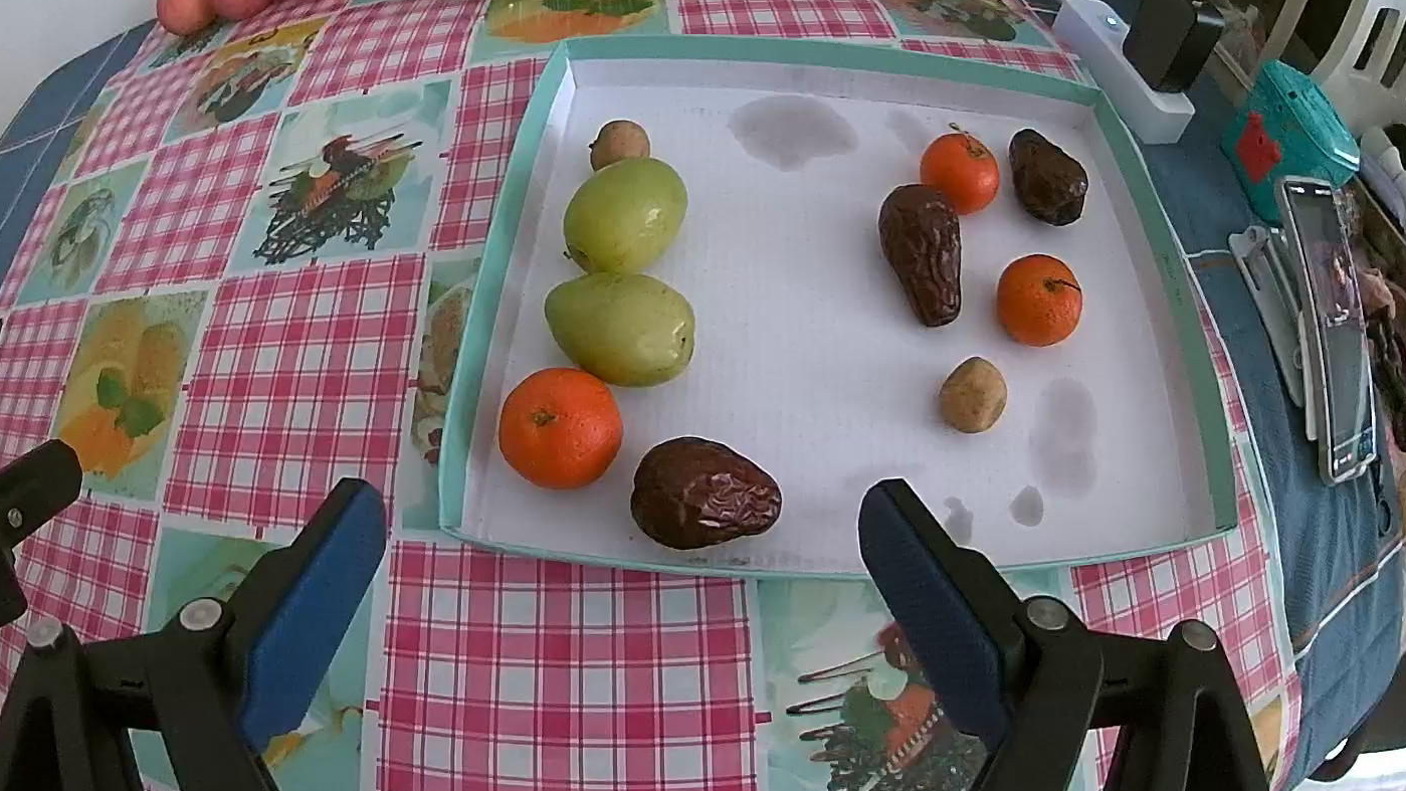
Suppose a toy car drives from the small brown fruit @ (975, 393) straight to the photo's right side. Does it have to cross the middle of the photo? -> No
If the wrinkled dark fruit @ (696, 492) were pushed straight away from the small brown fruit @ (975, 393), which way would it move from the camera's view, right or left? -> Left
